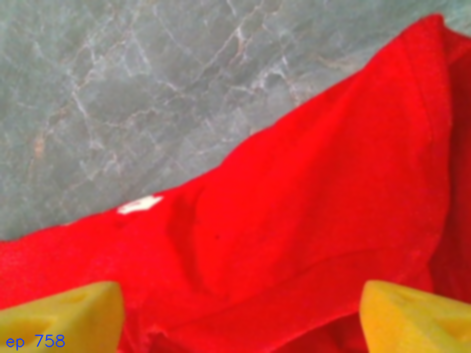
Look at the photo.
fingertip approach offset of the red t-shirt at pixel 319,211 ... 53 mm.
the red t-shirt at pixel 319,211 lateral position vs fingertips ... 35 mm to the right.
